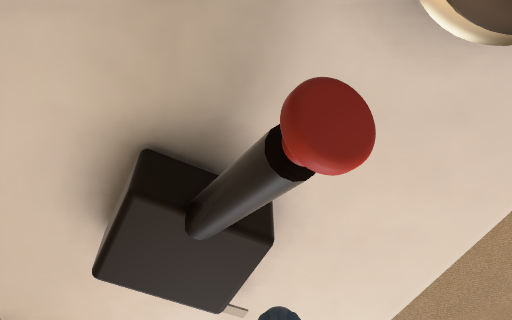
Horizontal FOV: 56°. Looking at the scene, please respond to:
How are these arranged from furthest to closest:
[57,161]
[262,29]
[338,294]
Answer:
[338,294], [57,161], [262,29]

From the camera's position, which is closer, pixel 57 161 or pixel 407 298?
pixel 57 161

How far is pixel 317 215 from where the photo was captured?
362mm

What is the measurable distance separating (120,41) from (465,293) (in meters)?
1.60

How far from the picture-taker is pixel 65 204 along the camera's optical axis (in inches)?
13.92

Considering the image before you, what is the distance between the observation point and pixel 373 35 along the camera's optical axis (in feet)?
0.91

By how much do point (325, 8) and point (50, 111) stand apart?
0.18 metres

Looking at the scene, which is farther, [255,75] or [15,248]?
[15,248]

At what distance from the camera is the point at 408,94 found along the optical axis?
300mm

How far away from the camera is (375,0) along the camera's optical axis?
0.27m

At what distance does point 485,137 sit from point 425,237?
0.10m

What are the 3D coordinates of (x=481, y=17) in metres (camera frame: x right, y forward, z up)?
(0.100, 0.213, 0.063)

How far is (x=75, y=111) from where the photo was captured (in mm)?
306

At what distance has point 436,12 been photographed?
222 mm

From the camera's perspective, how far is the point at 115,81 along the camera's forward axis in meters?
0.29

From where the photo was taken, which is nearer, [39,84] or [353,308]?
[39,84]

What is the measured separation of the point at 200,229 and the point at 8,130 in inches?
5.76

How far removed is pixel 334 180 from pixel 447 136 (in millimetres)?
81

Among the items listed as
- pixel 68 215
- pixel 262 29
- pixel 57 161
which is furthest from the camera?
pixel 68 215

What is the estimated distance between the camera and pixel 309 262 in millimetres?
393

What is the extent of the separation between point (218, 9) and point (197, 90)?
53mm

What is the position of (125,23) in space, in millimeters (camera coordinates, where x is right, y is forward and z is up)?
(-74, 272, 77)

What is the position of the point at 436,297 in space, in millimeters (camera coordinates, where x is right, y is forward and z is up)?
(602, 1598, -458)
